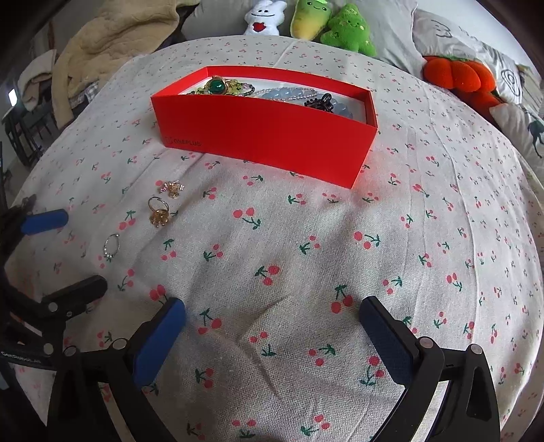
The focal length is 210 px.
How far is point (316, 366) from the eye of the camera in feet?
0.275

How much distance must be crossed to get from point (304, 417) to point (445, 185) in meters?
0.234

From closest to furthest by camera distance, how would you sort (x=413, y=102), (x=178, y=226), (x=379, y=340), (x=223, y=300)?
(x=379, y=340)
(x=223, y=300)
(x=178, y=226)
(x=413, y=102)

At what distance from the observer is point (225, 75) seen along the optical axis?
17.3cm

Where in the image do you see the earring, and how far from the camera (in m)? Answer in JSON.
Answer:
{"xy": [170, 188], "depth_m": 0.146}

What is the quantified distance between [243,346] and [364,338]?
0.202ft

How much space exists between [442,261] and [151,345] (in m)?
0.183

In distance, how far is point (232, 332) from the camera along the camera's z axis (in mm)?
95

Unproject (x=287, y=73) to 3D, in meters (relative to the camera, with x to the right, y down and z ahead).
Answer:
(0.014, -0.163, 0.159)

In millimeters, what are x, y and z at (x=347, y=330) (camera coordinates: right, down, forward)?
(39, 47, 96)

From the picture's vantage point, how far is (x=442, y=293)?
0.345 ft

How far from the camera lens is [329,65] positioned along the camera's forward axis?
0.271 metres

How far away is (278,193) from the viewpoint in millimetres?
141

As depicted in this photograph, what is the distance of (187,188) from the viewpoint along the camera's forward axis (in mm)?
145

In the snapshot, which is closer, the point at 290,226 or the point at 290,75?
the point at 290,226

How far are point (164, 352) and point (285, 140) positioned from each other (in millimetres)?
144

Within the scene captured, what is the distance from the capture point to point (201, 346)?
0.293ft

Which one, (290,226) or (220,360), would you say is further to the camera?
(290,226)

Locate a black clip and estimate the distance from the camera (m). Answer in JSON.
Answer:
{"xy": [319, 101], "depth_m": 0.133}
